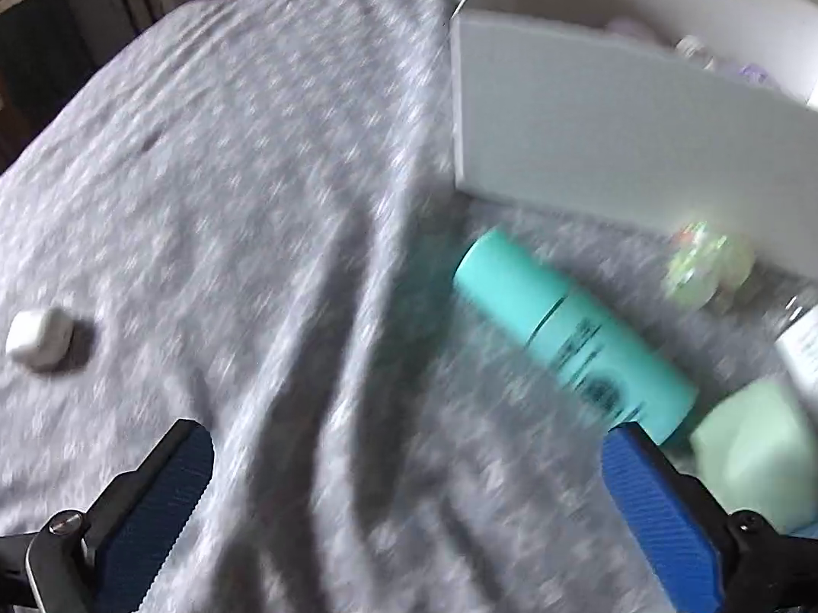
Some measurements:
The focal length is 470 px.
Direction check: does moving the white cardboard box seen at column 554, row 100 to the grey patterned cloth seen at column 245, row 213 mean going left or right in the image?
(1) right
(2) left
(2) left
Destination is the grey patterned cloth seen at column 245, row 213. Moving the teal tube there: closer to the camera or farther from the camera?
(1) closer
(2) farther
(2) farther
To get to the grey patterned cloth seen at column 245, row 213, must the teal tube move right or left in the picture?
(1) right
(2) left
(2) left
On the screen, to get to the grey patterned cloth seen at column 245, row 213, which vertical direction does the white cardboard box seen at column 554, row 100 need to take?
(1) down
(2) up
(1) down
On screen, is the white cardboard box seen at column 554, row 100 positioned down or up compared with the teal tube?
(1) down
(2) up
(2) up
Does the teal tube come in narrower than 3 inches?
(1) Yes
(2) No
(1) Yes
